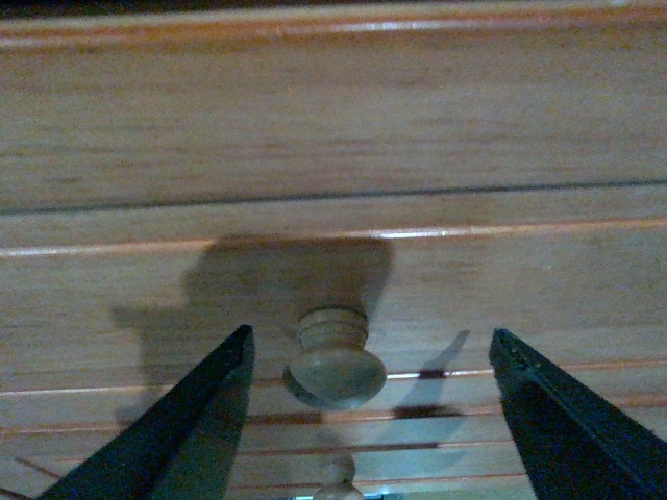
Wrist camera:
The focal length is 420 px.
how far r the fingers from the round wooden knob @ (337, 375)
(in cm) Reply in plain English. The distance separating the round wooden knob @ (337, 375) from the fingertips is 1.2 cm.
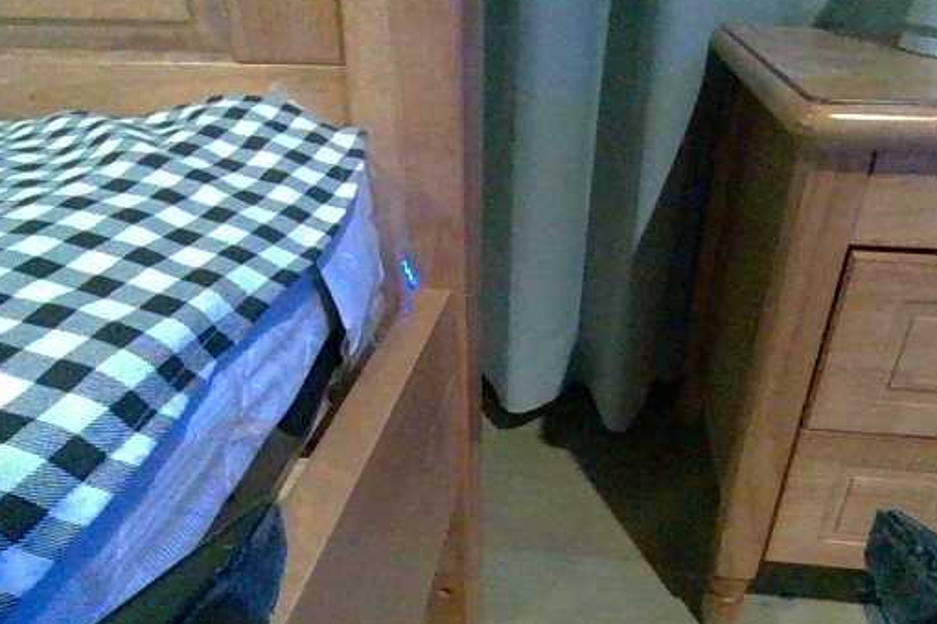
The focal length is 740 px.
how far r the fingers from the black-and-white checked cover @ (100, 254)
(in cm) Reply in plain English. The distance separating the black-and-white checked cover @ (100, 254) from the fingertips is 21.0 cm.
